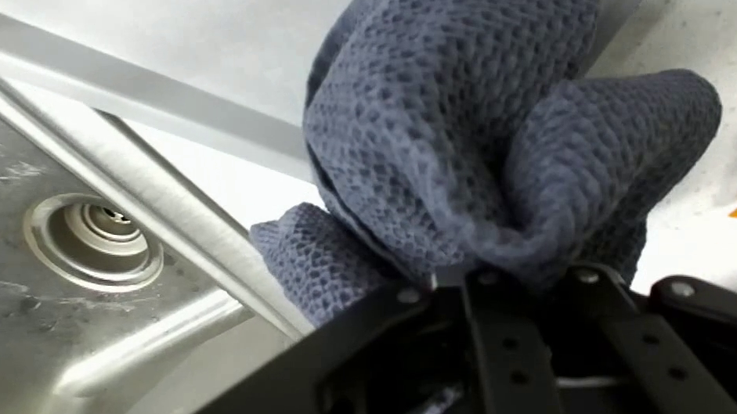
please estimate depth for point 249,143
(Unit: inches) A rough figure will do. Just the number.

11

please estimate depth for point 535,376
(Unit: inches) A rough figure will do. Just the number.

3

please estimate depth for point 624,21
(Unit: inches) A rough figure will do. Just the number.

9

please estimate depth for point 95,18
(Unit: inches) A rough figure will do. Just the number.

10

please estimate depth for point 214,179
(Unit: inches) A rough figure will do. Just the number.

12

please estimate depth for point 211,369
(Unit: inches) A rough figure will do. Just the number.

20

